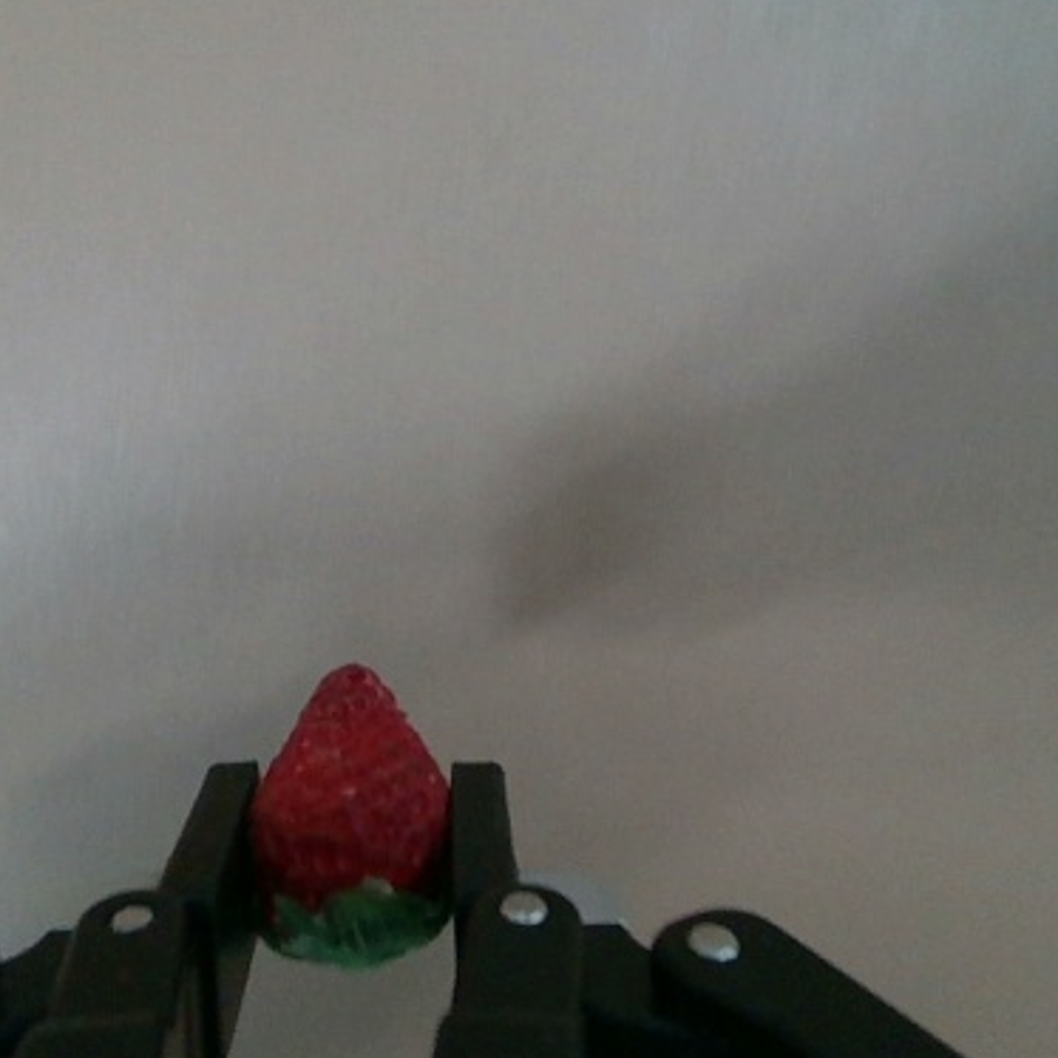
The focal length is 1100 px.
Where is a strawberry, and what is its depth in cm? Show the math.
Position in the image: (353, 798)
Edges: (348, 665), (348, 965)
Apparent span = 965 - 665 = 300 px
Physical span: about 4.1 cm
Depth = focal length * physical span / apparent span = 1100 * 4.1 / 300 = 15.0 cm
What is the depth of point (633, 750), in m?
0.223
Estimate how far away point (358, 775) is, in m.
0.148
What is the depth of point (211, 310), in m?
0.222
